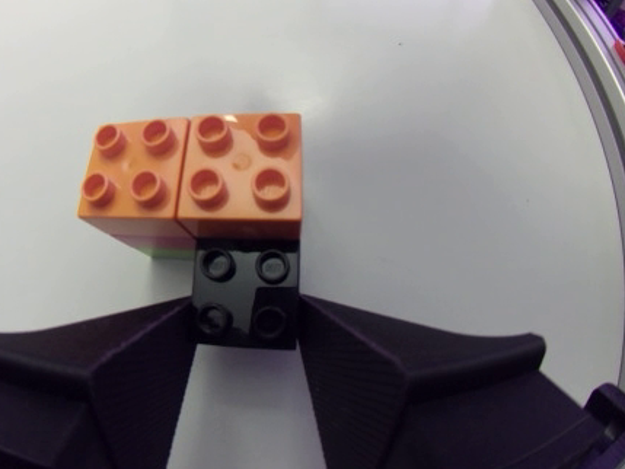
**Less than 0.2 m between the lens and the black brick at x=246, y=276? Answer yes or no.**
yes

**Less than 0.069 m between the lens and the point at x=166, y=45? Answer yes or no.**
no

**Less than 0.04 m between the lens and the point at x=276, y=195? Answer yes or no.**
no

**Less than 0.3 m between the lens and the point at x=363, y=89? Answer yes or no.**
yes

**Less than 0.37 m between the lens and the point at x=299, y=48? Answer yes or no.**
yes

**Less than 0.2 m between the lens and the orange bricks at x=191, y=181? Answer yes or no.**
yes

